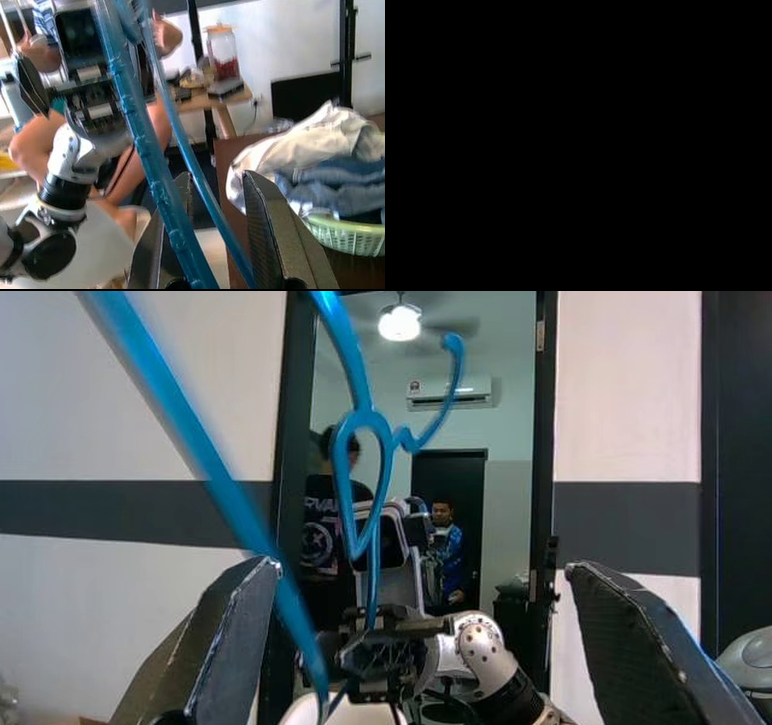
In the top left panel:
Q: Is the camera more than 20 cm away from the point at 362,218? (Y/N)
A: Y
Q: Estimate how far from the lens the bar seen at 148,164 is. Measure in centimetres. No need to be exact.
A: 8 cm
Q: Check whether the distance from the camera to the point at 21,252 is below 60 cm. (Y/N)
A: Y
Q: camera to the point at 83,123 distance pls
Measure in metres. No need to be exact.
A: 0.26 m
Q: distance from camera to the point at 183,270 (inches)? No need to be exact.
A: 3 in
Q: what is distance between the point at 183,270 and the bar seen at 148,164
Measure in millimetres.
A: 27 mm
